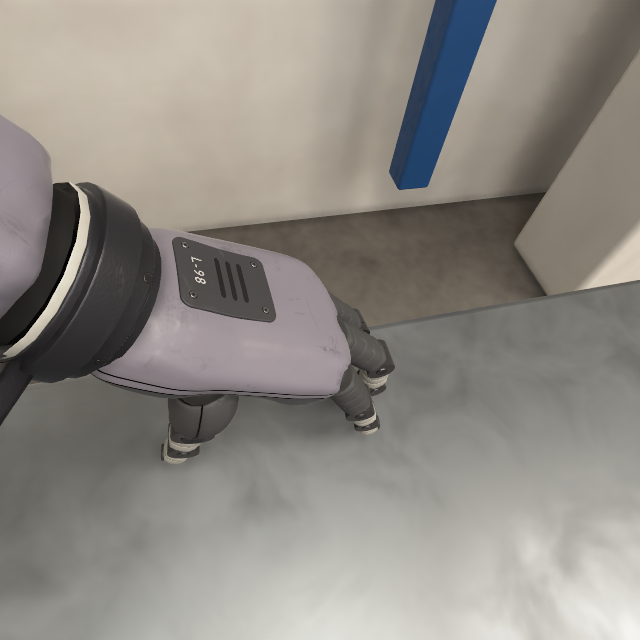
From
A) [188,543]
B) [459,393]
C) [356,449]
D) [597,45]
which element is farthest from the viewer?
[597,45]

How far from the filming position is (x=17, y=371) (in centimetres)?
12.8

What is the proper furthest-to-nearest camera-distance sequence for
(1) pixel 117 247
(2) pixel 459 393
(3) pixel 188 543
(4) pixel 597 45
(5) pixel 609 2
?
(4) pixel 597 45 → (5) pixel 609 2 → (2) pixel 459 393 → (3) pixel 188 543 → (1) pixel 117 247

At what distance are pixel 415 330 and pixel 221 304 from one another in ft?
0.703

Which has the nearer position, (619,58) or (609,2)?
(609,2)

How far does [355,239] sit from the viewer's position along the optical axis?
160.0cm

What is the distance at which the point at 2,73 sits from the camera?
101.4 cm

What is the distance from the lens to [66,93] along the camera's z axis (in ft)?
3.552

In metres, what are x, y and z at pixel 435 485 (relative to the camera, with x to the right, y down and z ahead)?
(0.073, 0.104, 0.281)

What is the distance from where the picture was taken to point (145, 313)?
14.2cm

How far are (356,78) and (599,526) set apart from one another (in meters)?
1.256

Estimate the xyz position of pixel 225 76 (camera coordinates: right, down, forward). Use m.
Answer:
(-0.243, -0.626, 1.146)

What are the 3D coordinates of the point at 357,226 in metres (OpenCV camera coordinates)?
(0.138, -0.343, 1.639)

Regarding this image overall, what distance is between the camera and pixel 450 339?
13.60 inches

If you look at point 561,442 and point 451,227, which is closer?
point 561,442

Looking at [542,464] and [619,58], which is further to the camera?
[619,58]

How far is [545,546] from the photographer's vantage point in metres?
0.267

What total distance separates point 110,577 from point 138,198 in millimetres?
1331

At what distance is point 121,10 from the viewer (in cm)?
97.5

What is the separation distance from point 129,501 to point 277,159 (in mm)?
1287

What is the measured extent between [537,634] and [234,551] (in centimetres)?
17.1

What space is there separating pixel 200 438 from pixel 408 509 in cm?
14.5

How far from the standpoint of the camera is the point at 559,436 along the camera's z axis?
1.013 feet
